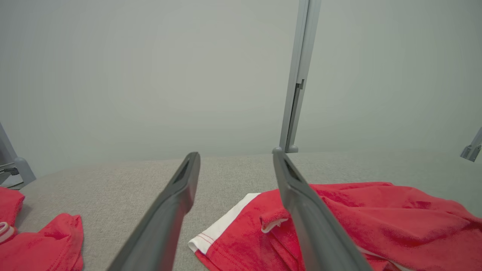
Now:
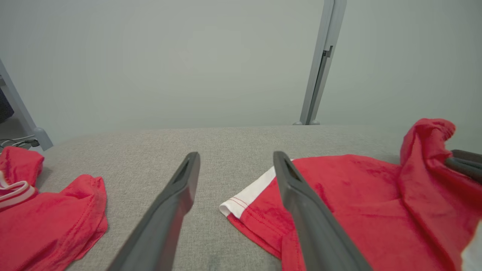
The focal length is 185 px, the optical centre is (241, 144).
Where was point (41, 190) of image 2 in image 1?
[20, 229]
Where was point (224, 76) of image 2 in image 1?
[206, 107]
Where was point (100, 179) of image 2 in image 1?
[78, 217]
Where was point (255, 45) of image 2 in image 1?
[234, 79]
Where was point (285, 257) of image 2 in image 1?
out of view
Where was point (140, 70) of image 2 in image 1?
[125, 103]
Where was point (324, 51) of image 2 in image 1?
[297, 83]
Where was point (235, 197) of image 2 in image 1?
[203, 233]
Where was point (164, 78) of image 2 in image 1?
[148, 109]
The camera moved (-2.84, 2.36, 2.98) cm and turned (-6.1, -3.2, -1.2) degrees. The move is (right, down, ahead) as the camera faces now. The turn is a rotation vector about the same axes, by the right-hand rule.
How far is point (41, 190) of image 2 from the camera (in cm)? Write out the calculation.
Match in image 1: (20, 229)
Lens distortion: too large to triangulate
Estimated depth ≈ 22.8 cm
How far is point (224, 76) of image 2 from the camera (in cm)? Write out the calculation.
Match in image 1: (206, 107)
Lens distortion: small
Corrected for the turn = (206, 107) rotated by (6.1, 3.2, 1.2) degrees = (217, 86)
Disparity in y = 86 − 76 = 10 px
Pixels from centre = 86 − 144 = -58 px
Depth = (focal length × move down − pixels from centre × move ahead) / disparity = (185 × 2.36 − (-58) × 2.98) / 10 = (436.6 − (-172.84)) / 10 = 609.44 / 10 = 60.9 cm
